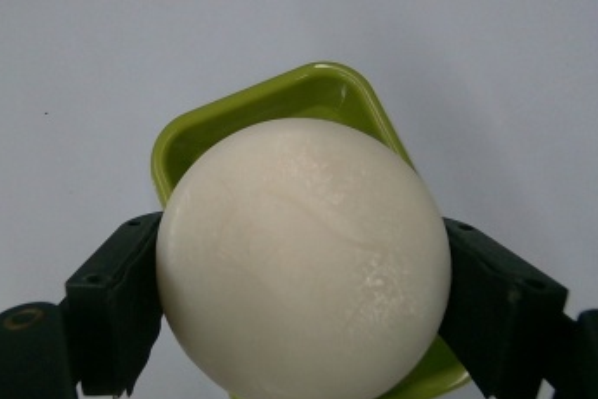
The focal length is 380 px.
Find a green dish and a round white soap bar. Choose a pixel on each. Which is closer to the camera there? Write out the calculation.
Green dish: pixel (325, 91), depth: about 15.6 cm
Round white soap bar: pixel (304, 255), depth: about 6.9 cm
Comparison: 6.9 < 15.6
Closer: round white soap bar
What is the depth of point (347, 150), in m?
0.07
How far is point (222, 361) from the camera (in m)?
0.07
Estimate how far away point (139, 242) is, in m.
0.08
